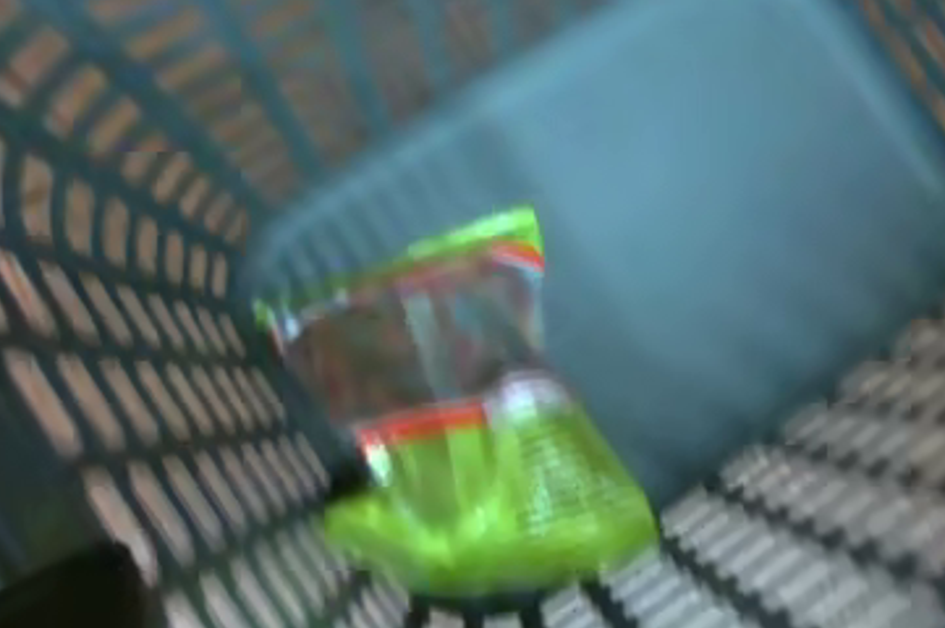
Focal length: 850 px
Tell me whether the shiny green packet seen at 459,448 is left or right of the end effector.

left

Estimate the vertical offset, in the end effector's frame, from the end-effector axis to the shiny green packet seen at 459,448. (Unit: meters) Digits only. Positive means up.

-0.14

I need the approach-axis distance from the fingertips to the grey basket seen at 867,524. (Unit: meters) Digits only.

0.14

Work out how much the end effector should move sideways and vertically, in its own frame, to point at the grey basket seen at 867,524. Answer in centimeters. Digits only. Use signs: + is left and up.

[-9, -11]

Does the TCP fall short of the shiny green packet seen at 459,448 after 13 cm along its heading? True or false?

True.

